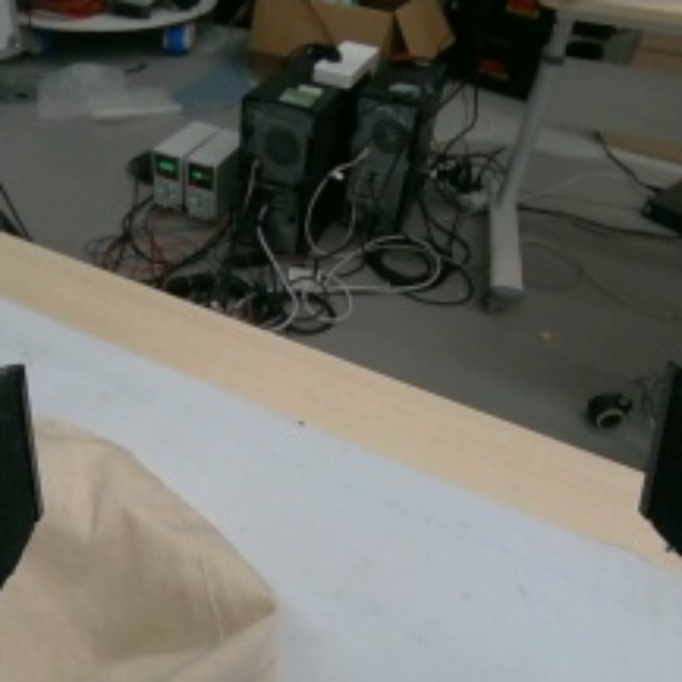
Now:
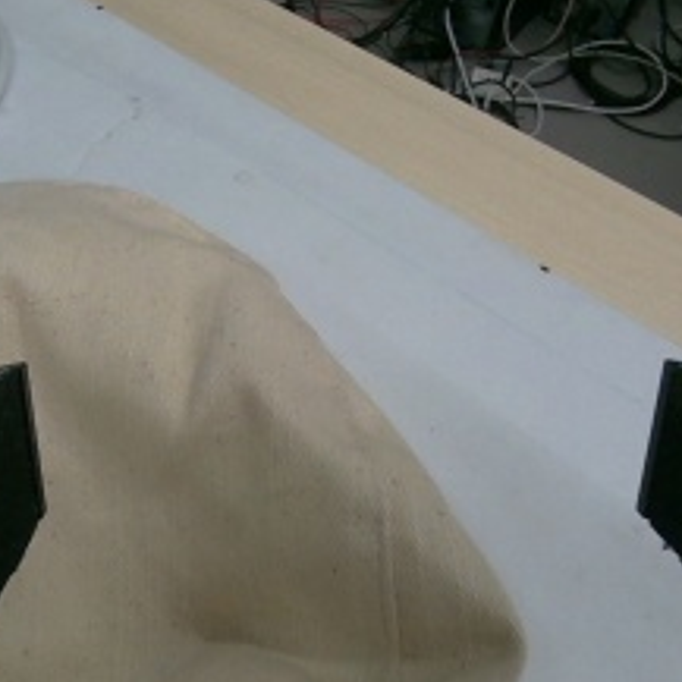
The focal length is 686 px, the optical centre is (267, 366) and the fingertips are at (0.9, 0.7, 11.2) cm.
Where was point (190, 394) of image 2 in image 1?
[93, 519]
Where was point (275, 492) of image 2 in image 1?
[146, 561]
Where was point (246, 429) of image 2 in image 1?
[126, 532]
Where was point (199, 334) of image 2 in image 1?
[94, 487]
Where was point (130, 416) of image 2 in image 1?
[59, 538]
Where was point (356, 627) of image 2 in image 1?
[199, 624]
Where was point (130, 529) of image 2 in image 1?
[66, 608]
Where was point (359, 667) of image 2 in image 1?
[204, 647]
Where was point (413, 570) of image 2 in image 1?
[221, 583]
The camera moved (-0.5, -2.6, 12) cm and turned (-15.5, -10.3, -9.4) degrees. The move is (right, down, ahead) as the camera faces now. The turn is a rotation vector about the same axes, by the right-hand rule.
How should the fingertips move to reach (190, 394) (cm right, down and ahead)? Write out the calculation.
Same point in image 1: (93, 519)
Lens distortion: small
With the camera's turn undone = (93, 519) rotated by (15.5, 10.3, 9.4) degrees = (215, 311)
Shift in y = 311 - 394 = -83 px
Pixels from centre = 311 - 366 = -55 px
Depth = (focal length * move down - pixels from centre * move ahead) / shift = (686 * (-2.6) - (-55) * 12) / (-83) = (-1783.6 - (-660)) / (-83) = -1123.6 / (-83) = 13.5 cm
Right of the camera = (x - centre x) * depth / focal length = (190 - 267) * 13.5 / 686 = -1.5 cm
Down from the camera = (y - centre y) * depth / focal length = (394 - 366) * 13.5 / 686 = 0.6 cm
Offset = (right, down, depth) - fingertips = (-1.5, 0.6, 13.5) - (0.9, 0.7, 11.2) = (-2.4, -0.1, 2.3) cm
Would closing now pinch that exact spot? no
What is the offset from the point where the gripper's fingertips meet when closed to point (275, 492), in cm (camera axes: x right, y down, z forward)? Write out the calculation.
Same point in image 1: (146, 561)
Lens distortion: small
With the camera's turn undone = (146, 561) rotated by (15.5, 10.3, 9.4) degrees = (259, 358)
Shift in y = 358 - 492 = -134 px
Pixels from centre = 358 - 366 = -8 px
Depth = (focal length * move down - pixels from centre * move ahead) / shift = (686 * (-2.6) - (-8) * 12) / (-134) = (-1783.6 - (-96)) / (-134) = -1687.6 / (-134) = 12.6 cm
Right of the camera = (x - centre x) * depth / focal length = (275 - 267) * 12.6 / 686 = 0.1 cm
Down from the camera = (y - centre y) * depth / focal length = (492 - 366) * 12.6 / 686 = 2.3 cm
Offset = (right, down, depth) - fingertips = (0.1, 2.3, 12.6) - (0.9, 0.7, 11.2) = (-0.8, 1.6, 1.4) cm
Would closing now pinch that exact spot? no
